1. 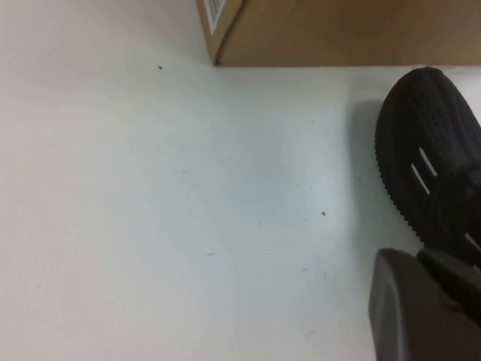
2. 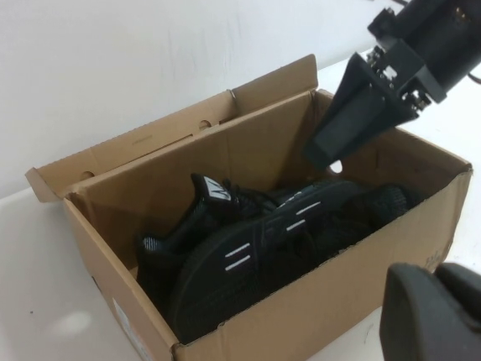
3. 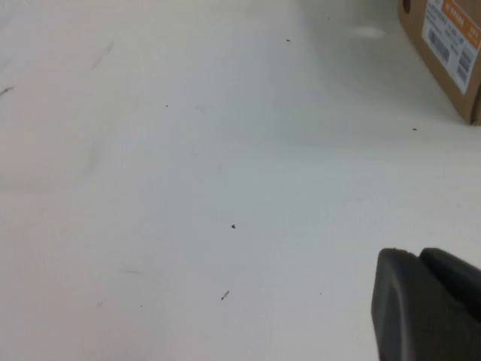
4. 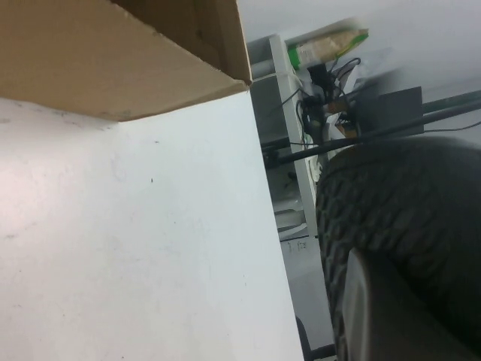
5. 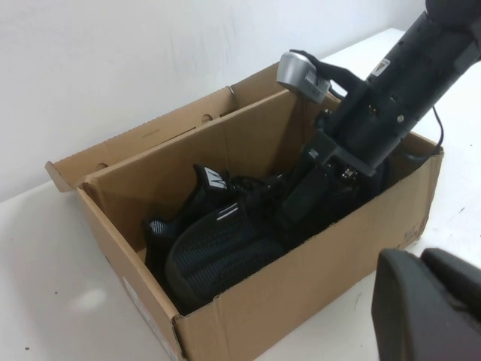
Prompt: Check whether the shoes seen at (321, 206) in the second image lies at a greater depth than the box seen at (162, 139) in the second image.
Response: no

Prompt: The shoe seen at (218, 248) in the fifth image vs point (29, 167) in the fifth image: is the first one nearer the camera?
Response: yes

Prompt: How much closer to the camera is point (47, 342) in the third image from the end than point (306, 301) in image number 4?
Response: 2612 mm

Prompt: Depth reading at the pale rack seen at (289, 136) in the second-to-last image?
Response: 1370 mm

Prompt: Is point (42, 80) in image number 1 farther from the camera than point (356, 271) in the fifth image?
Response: no

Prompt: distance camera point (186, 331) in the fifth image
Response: 346 mm

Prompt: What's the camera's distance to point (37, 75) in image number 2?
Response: 651 mm

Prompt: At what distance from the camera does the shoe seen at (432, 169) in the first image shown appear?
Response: 320 mm

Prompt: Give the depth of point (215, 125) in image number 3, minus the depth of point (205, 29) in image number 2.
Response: -392 mm

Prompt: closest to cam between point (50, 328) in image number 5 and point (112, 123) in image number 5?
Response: point (50, 328) in image number 5

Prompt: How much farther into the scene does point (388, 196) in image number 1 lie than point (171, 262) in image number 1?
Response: 72 mm

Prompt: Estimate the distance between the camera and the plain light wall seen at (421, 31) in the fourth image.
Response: 1520 mm

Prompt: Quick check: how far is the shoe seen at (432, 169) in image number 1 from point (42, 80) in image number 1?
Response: 272 mm

